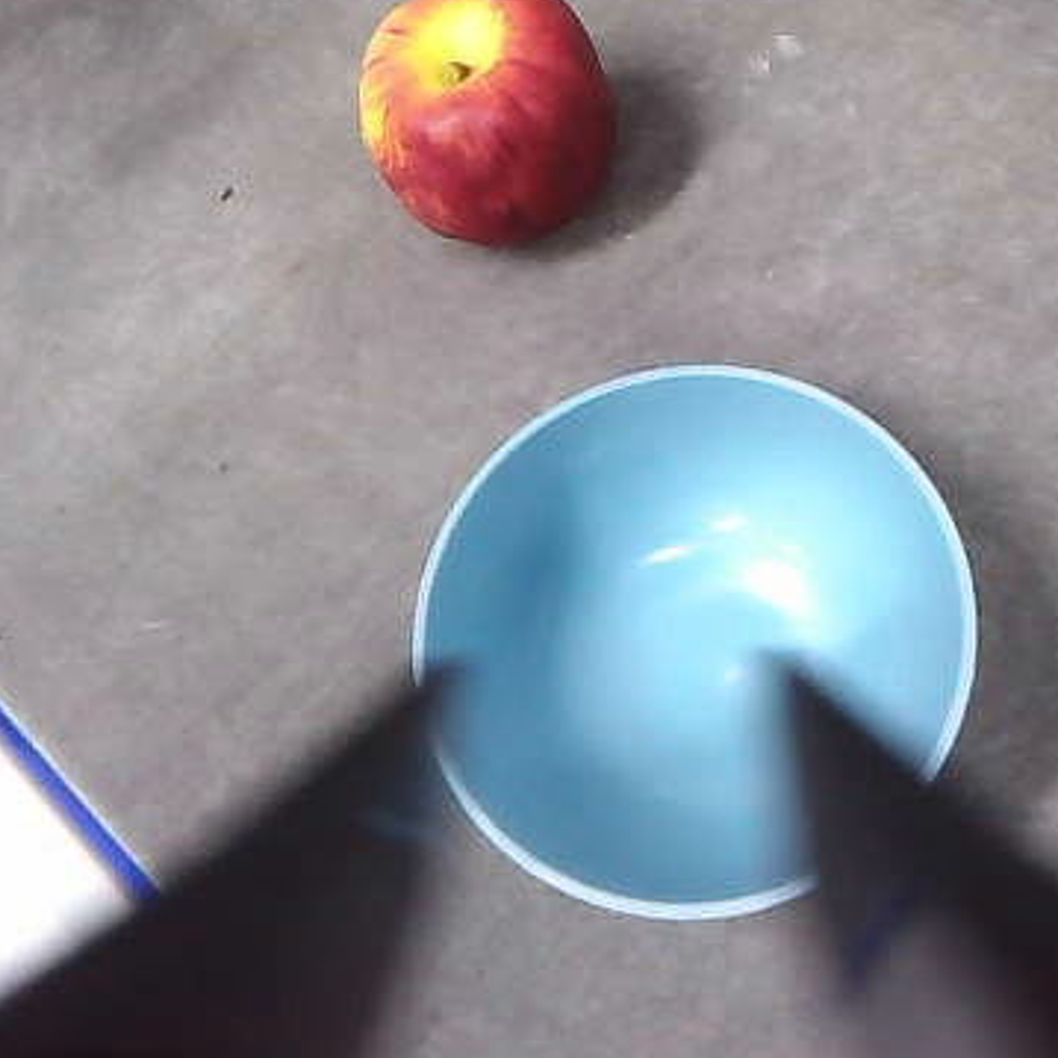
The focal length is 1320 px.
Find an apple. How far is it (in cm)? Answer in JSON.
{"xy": [487, 107], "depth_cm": 35.5}
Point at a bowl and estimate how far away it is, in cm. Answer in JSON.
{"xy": [696, 526], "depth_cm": 33.9}
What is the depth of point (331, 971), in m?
0.08
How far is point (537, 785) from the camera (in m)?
0.30
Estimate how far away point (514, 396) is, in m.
0.38
